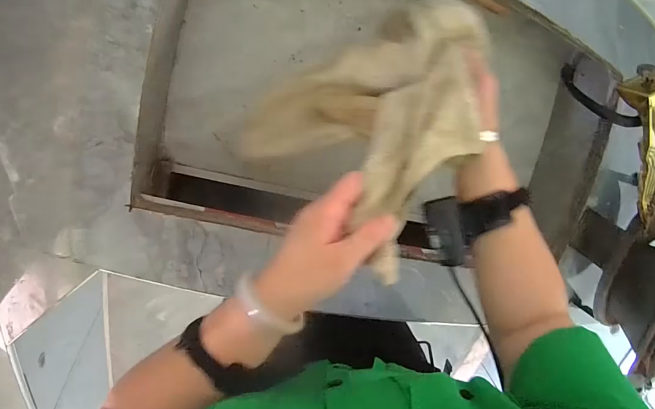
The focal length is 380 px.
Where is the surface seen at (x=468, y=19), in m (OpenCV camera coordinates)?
(0.164, -0.204, 0.368)

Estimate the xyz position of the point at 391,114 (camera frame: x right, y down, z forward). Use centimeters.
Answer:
(5.9, -8.2, 33.9)

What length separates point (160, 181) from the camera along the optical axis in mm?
519

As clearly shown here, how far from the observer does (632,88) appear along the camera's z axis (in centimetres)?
38.0

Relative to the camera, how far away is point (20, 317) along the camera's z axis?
42.9 centimetres

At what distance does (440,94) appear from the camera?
1.031 ft

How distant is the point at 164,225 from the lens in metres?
0.419

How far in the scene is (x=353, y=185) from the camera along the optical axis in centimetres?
28.9

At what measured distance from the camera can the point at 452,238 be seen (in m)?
0.358

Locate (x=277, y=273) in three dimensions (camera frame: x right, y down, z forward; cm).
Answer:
(-3.5, 4.9, 26.6)

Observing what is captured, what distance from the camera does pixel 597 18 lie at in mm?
412

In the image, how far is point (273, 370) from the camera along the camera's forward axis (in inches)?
12.53
